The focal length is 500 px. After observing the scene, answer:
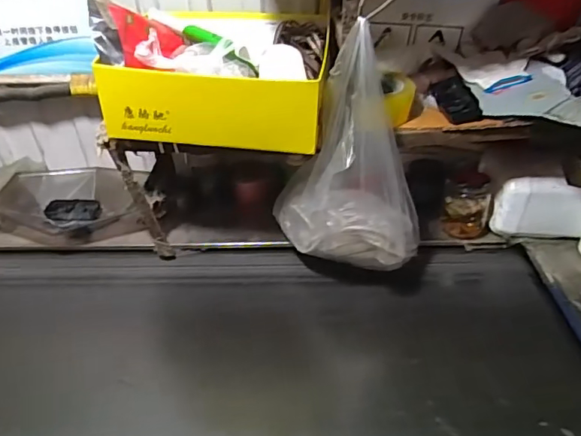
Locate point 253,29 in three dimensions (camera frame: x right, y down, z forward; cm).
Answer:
(-6.4, -32.0, 86.4)

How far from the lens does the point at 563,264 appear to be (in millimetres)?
974

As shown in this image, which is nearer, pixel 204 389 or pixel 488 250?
pixel 204 389

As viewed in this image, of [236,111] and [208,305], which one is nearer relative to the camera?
[236,111]

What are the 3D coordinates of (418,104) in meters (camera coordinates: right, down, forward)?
(0.213, -0.190, 0.861)

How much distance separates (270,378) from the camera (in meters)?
0.791

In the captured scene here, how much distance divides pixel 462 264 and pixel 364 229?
14.29 inches

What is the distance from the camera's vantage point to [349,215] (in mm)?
801

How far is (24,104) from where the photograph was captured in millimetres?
1080

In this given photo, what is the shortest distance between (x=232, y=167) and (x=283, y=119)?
0.342 meters

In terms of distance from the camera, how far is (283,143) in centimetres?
75.3

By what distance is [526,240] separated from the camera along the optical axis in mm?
1006

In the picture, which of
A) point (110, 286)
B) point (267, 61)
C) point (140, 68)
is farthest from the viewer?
point (110, 286)

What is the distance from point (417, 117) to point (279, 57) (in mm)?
251

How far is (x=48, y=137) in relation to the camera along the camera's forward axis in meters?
1.120

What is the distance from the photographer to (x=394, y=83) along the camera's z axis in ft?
2.797

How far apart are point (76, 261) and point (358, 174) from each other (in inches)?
23.69

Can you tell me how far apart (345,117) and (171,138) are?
0.267 meters

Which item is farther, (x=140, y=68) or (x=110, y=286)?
(x=110, y=286)

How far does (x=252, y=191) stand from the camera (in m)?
1.087

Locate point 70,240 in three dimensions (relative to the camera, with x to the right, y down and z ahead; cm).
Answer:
(-45.5, 4.6, 101.9)

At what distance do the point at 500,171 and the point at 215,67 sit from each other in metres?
0.620

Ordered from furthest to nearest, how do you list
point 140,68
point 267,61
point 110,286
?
1. point 110,286
2. point 267,61
3. point 140,68
